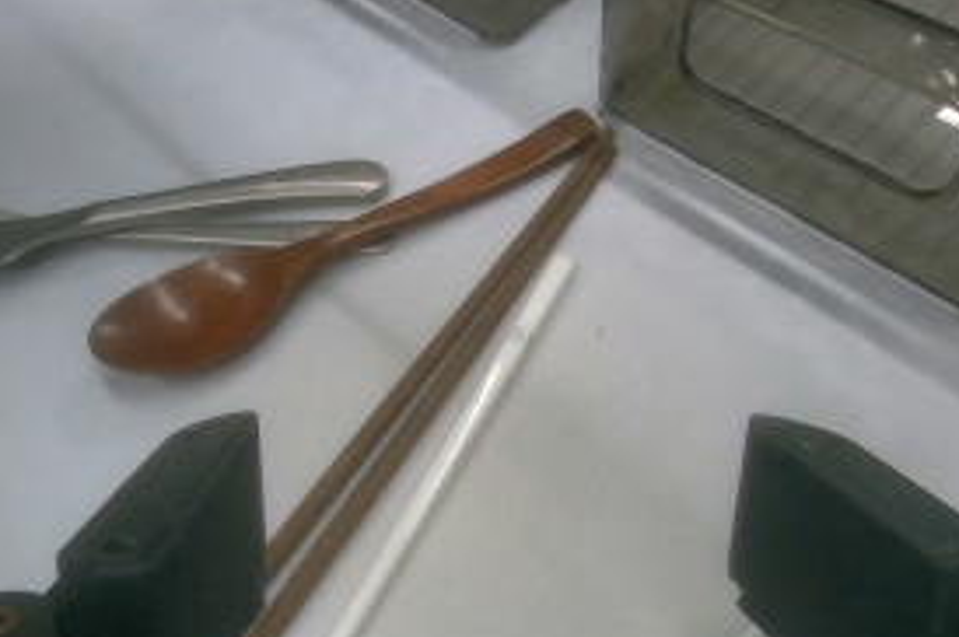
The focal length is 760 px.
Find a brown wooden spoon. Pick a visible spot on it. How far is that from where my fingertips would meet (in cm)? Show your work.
Where the fingertips would meet: at (490, 454), depth ≈ 11.2 cm
Brown wooden spoon: at (201, 313), depth ≈ 23.8 cm
Forward = object depth − fingertip depth = 23.8 − 11.2 = 12.6 cm
Right of the fingertips ≈ -8.0 cm
Down from the fingertips ≈ -3.7 cm
Straight-line distance = √(forward² + right² + down²) = √(12.6² + (-8.0)² + (-3.7)²) = 15.4 cm
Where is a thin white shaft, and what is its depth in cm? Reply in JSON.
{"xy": [558, 274], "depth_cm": 24.2}
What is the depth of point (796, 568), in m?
0.087
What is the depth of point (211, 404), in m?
0.245
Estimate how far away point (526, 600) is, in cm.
20.2
